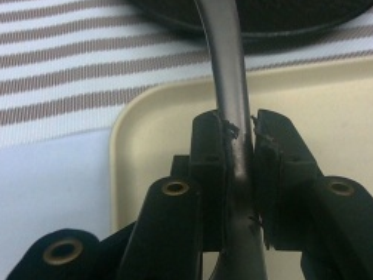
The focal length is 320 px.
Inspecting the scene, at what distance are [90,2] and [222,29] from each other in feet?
0.50

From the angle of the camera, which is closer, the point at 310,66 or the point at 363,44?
the point at 310,66

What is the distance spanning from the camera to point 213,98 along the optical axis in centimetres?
17.3

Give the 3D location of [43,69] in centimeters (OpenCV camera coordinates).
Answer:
(-8.7, -4.3, 19.9)

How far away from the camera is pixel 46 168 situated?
0.16 m

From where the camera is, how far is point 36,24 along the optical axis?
0.729 ft

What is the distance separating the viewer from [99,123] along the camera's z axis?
0.18 m

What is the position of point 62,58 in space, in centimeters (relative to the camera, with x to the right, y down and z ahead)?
(-7.7, -5.1, 20.3)

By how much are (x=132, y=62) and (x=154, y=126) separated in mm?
54

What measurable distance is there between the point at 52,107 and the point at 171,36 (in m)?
0.09

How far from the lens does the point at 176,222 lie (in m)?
0.06

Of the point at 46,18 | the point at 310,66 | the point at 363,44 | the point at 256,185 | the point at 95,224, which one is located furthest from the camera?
the point at 46,18

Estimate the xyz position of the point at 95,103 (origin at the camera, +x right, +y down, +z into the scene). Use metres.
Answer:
(-0.051, -0.021, 0.183)

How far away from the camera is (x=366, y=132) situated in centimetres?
16.0

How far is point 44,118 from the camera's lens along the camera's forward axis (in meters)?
0.18

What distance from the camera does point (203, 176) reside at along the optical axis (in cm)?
7.9

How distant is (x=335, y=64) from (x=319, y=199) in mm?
128

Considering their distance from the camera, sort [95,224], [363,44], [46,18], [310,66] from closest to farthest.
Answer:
[95,224]
[310,66]
[363,44]
[46,18]

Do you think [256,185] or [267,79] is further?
[267,79]

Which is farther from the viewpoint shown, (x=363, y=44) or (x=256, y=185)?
(x=363, y=44)

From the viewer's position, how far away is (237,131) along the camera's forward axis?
0.10 m
